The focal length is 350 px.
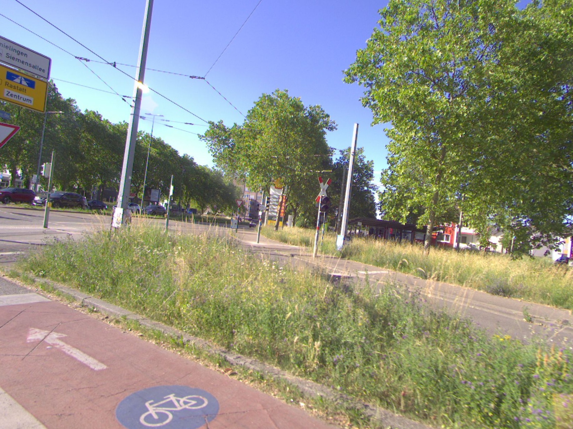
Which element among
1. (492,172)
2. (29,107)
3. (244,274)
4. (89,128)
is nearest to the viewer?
(244,274)

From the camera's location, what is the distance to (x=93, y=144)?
62.2m

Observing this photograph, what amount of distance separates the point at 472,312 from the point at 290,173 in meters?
28.5

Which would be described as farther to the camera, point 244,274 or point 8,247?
point 8,247

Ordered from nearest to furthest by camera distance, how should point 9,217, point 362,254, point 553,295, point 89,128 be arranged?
point 553,295 < point 362,254 < point 9,217 < point 89,128

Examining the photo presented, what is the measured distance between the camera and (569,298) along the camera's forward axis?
9.73 m

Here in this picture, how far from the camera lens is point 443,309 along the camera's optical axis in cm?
842

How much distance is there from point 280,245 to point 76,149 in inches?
1710

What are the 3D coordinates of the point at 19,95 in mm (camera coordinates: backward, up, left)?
(-11496, 3496, 8170)

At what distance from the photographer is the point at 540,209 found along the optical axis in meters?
20.8

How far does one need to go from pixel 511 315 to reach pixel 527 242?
466 inches

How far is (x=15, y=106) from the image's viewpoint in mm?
13083

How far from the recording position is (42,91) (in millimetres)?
12016

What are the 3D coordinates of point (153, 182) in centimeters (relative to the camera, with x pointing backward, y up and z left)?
(-8018, 677, 2907)

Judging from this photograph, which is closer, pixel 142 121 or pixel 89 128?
pixel 142 121

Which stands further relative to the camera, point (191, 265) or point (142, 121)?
point (142, 121)

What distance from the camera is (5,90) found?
11.2 m

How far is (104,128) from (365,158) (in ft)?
145

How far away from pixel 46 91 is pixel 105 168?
2263 inches

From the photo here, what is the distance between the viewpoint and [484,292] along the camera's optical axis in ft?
37.0

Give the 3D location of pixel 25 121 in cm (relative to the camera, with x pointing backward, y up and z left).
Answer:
(-5076, 1215, 3538)

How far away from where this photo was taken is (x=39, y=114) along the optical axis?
1218 cm

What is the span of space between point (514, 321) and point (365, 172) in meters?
45.8
